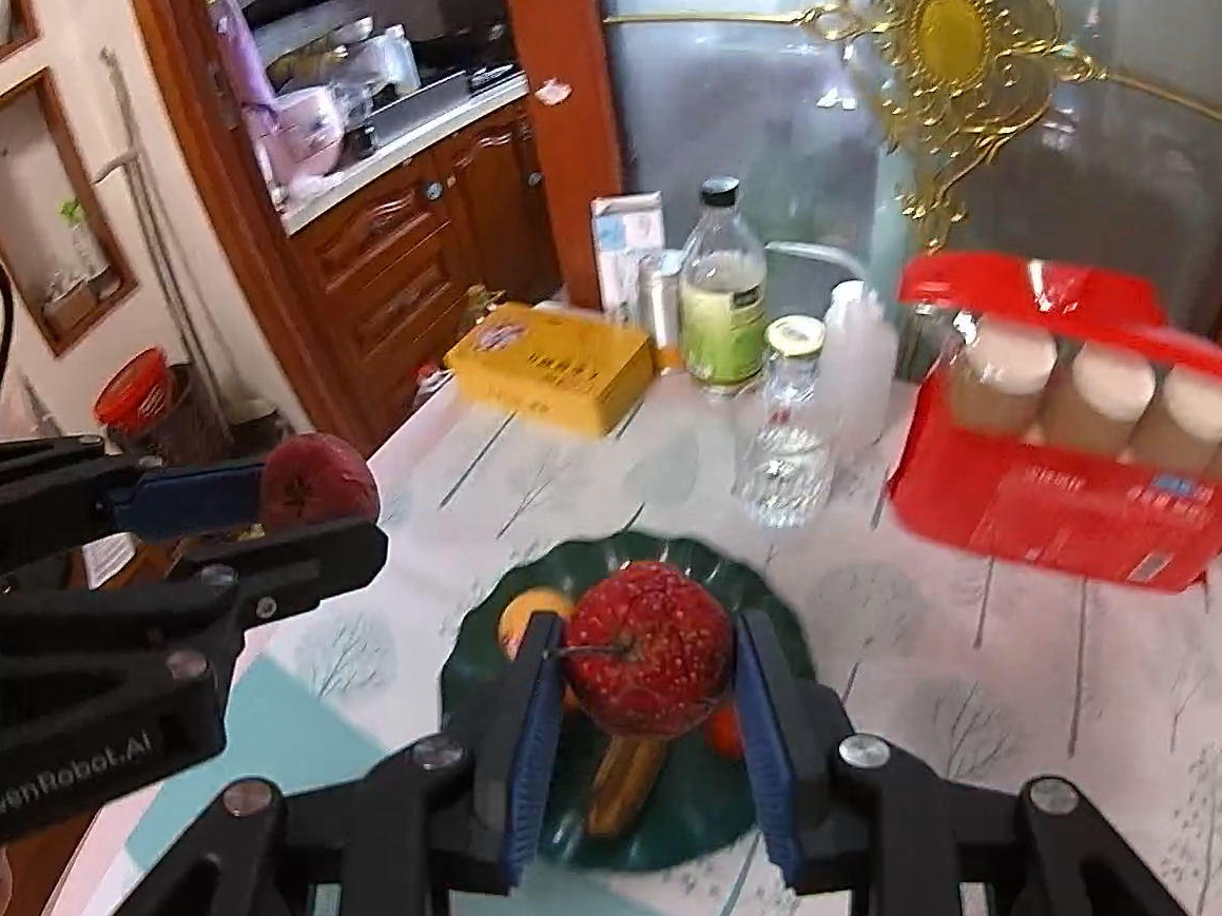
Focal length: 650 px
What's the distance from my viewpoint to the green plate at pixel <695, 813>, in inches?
Roughly 13.4 inches.
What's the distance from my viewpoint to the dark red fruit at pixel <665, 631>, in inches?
Roughly 4.3 inches.
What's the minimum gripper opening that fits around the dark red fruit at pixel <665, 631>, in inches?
I'd put it at 1.1 inches.
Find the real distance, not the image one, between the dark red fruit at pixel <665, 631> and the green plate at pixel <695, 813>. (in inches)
Looks like 11.5 inches.
